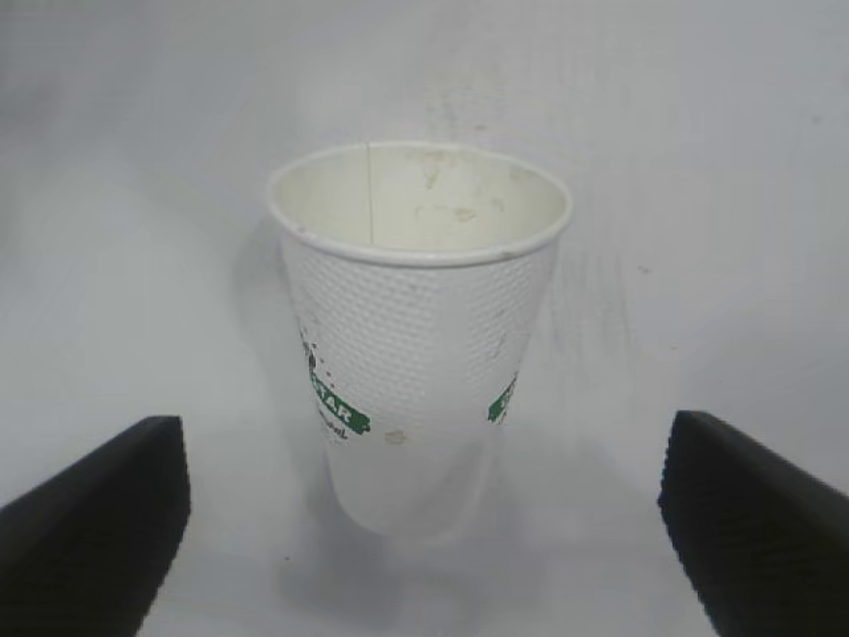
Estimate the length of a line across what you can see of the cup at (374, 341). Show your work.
Actual size ≈ 12.3 cm
Endpoints: (331, 481), (437, 143)
Size in the image = √((437 − 331)² + (481 − 143)²) = 354 px
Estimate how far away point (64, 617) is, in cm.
8.4
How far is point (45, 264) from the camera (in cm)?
26.9
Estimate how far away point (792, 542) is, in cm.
8.7
